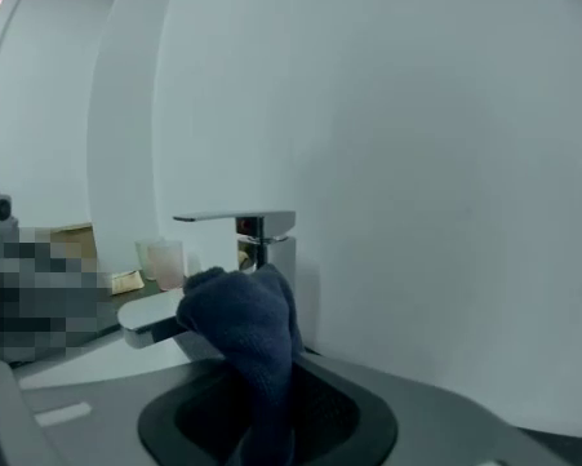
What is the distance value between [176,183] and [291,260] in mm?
390

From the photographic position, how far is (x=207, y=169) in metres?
0.330

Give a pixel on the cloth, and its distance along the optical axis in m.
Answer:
[245, 333], 0.070 m

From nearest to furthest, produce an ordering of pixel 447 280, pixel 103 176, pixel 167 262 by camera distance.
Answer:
1. pixel 447 280
2. pixel 167 262
3. pixel 103 176

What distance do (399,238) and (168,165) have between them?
1.702 feet

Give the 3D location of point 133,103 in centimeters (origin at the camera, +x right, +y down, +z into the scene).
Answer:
(-45.1, -40.4, 42.8)

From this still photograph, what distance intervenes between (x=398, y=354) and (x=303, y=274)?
136 mm

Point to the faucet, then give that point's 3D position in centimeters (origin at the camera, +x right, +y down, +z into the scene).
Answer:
[258,235], at (-2.5, 0.2, 15.1)

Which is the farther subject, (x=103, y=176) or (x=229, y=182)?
(x=103, y=176)

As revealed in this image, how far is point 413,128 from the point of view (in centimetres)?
14.6

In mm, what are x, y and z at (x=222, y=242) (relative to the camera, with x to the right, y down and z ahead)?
(-120, 14, 328)

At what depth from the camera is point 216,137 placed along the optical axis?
0.999 feet

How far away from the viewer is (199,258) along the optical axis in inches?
15.43

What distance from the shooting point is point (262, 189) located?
257mm

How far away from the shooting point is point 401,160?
15.6 centimetres

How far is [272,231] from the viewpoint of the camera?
0.156 m

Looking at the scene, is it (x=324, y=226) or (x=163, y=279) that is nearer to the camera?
(x=324, y=226)

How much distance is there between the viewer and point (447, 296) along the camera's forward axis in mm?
139

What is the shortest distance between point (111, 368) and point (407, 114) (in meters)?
0.433
